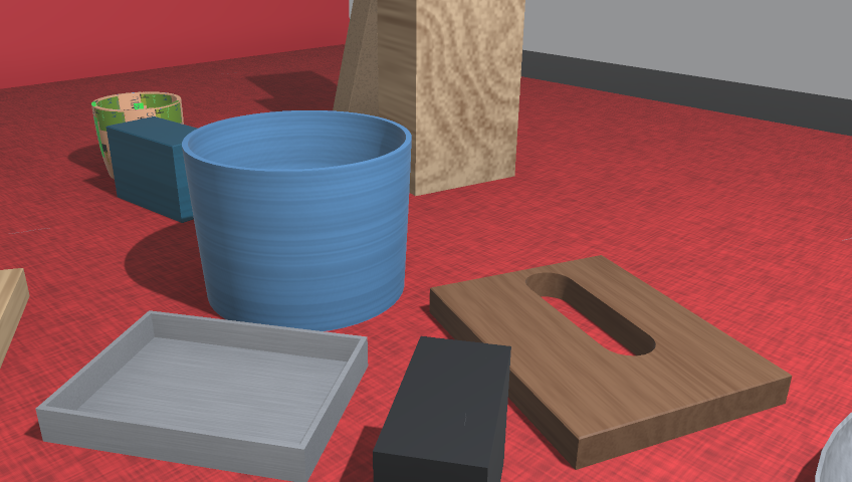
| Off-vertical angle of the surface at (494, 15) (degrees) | 0° |
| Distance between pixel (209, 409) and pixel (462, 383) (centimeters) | 9.9 cm |
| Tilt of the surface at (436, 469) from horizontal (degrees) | 90° |
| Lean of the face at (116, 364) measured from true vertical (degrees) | 1° |
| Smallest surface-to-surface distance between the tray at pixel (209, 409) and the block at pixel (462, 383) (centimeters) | 2.9 cm |
